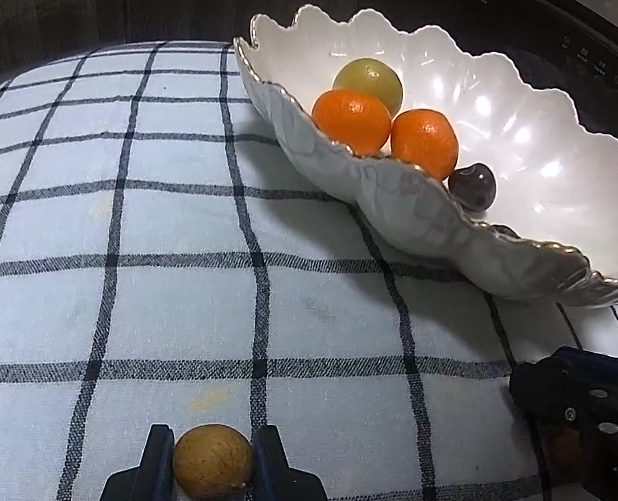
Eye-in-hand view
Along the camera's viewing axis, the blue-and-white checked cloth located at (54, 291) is 0.148 m out.
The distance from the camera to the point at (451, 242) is 0.155 m.
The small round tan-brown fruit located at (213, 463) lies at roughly 0.095 m from the camera.
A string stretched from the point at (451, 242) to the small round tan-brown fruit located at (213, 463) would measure 0.114 m.
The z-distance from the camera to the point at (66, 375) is 0.125 m.
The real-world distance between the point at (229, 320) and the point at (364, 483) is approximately 0.079 m.
